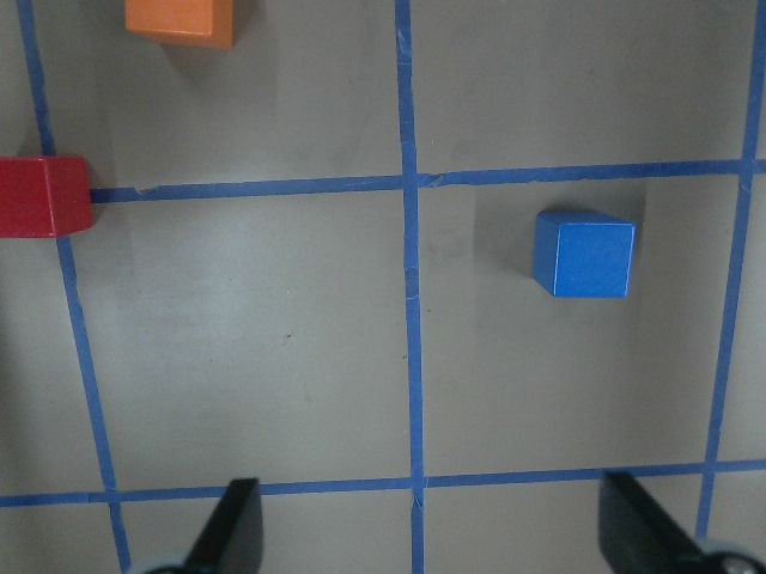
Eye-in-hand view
Input: The arm sets a ruler down so it separates the blue block at (583,248) from the red block at (43,190). Which side of the ruler is the blue block at (583,248) on in the image, left or right? Format: JSON
Output: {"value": "right"}
Input: Is the gripper's horizontal pixel coordinate smaller or larger than the blue block at (583,248)'s, when x is measured from the right edge of the camera image? Format: JSON
Output: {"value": "larger"}
